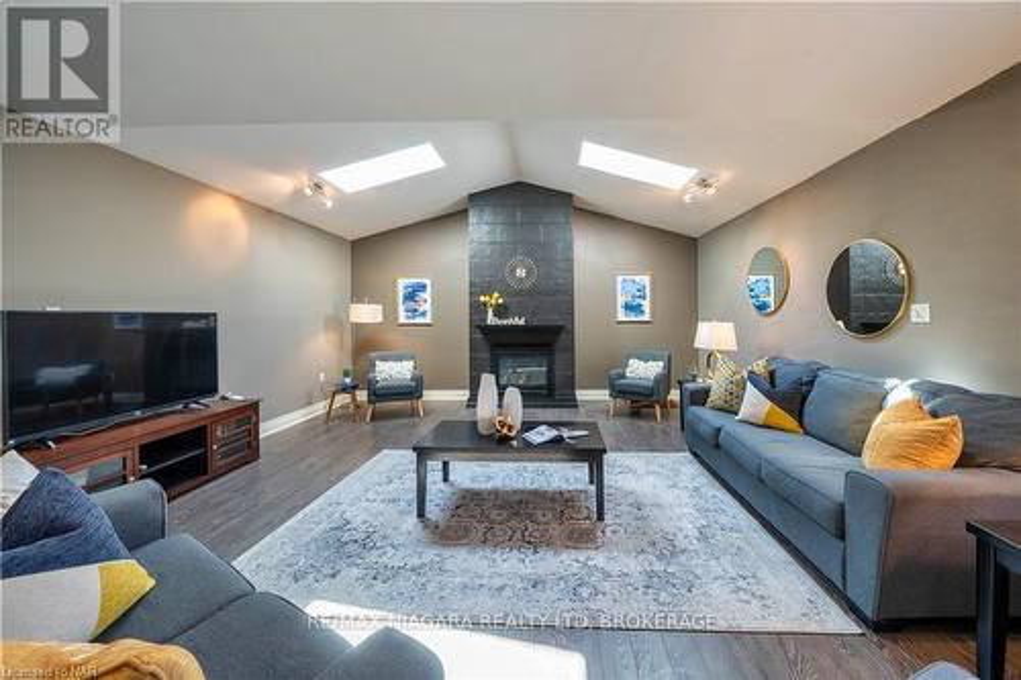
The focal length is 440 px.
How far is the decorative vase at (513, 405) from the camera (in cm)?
288.1
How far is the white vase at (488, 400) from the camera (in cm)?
285.4
